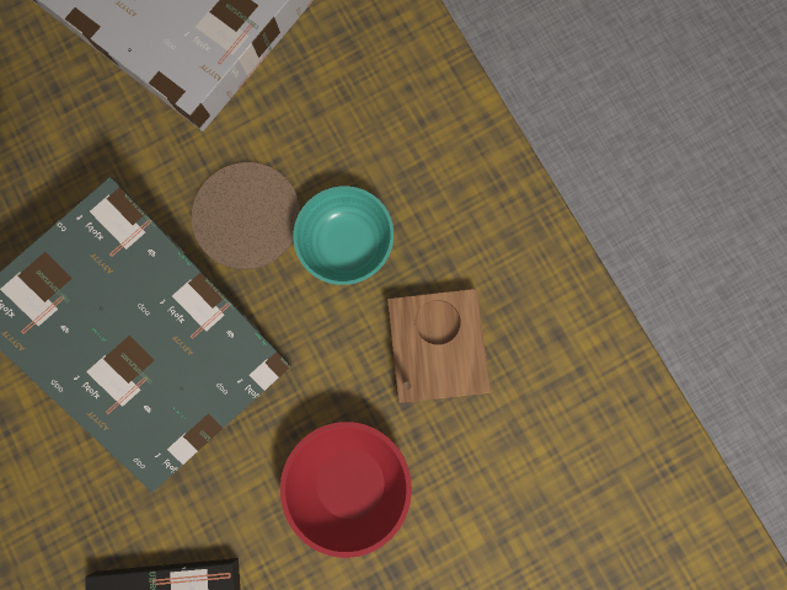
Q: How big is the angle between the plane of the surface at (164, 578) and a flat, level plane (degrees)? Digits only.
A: 0
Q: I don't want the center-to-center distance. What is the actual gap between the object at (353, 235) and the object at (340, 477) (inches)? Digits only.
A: 4.6
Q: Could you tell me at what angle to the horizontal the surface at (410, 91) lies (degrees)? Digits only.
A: 0
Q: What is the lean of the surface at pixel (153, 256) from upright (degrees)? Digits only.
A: 70
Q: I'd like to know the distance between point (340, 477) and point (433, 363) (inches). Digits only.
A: 5.1
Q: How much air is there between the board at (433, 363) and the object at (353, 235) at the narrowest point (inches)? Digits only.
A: 1.0
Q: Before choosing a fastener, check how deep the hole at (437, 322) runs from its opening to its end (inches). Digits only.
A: 0.3
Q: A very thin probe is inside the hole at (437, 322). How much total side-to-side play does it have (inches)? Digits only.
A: 1.6
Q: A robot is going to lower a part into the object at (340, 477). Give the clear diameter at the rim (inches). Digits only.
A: 3.9
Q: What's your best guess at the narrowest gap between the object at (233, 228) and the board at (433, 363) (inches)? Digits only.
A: 4.1
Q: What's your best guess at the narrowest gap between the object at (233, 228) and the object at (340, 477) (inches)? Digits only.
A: 6.2
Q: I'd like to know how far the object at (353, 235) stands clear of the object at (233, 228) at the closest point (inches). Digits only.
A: 0.5
